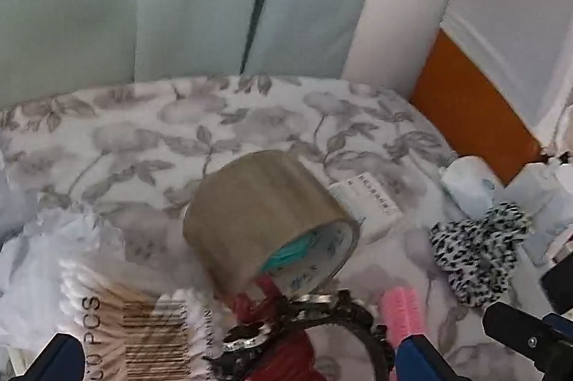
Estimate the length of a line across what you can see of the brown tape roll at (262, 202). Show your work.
Physical size ~ 7.1 cm
Edges: (206, 266), (327, 191)
Size in pixels = sqrt((327 - 206)**2 + (266 - 191)**2) = 142 px
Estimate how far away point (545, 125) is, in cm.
22.6
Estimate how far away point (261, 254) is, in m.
0.158
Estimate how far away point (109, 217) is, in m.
0.253
